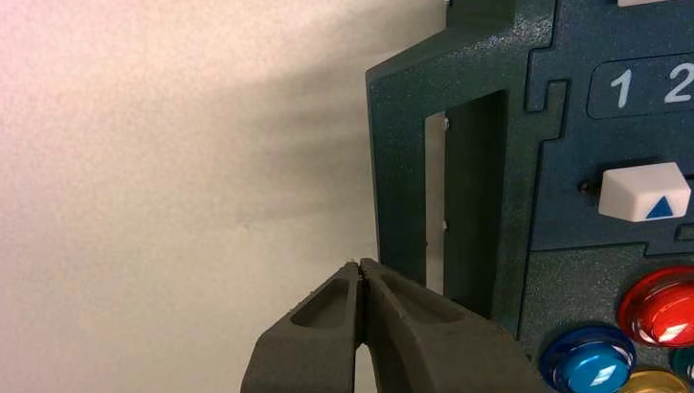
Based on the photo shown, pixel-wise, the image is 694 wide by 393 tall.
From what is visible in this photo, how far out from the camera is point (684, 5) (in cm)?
10.7

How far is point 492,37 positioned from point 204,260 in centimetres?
19.6

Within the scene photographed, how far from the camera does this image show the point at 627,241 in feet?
0.450

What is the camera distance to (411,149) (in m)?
0.127

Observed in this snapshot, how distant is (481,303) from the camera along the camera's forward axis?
160 mm

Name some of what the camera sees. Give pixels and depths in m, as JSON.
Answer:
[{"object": "dark end handle", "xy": [395, 183], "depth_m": 0.133}]

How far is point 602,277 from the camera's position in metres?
0.143

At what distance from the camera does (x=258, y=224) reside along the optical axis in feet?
0.760

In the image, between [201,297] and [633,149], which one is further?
[201,297]

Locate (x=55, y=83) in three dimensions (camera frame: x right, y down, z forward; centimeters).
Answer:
(-14.1, -5.4, 19.5)

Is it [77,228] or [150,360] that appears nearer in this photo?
[77,228]

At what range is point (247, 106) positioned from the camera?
20.2 cm

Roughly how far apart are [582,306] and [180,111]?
0.192 metres

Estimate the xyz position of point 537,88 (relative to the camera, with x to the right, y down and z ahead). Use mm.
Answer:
(52, -30, 116)

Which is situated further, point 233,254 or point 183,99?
point 233,254

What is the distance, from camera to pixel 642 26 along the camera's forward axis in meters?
0.109

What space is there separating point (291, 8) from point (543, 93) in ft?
0.383

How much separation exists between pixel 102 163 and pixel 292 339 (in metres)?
0.183
